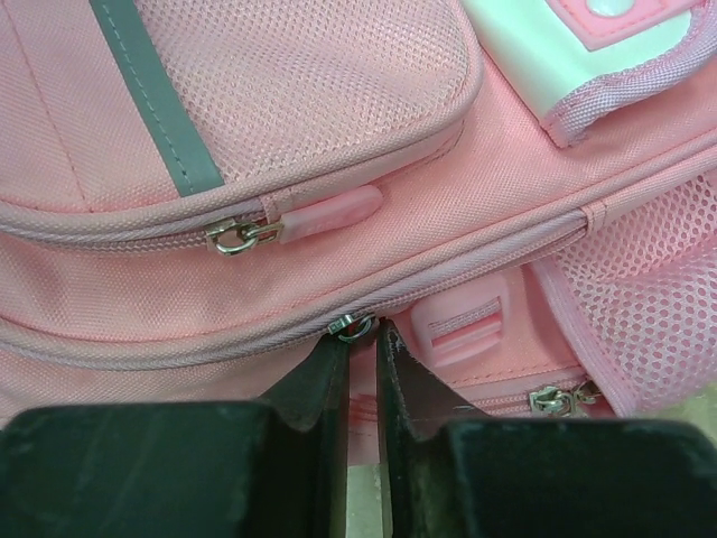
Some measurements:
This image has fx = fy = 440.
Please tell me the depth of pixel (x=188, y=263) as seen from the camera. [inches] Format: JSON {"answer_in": 4.5}
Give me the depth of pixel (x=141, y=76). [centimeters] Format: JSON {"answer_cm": 10.7}
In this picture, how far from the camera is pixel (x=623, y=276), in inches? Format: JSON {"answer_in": 5.9}
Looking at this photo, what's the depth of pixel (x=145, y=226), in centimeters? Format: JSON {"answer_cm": 9.8}
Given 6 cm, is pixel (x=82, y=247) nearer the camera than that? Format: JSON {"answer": false}
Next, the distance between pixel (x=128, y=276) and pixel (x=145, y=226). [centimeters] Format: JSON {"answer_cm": 2.0}
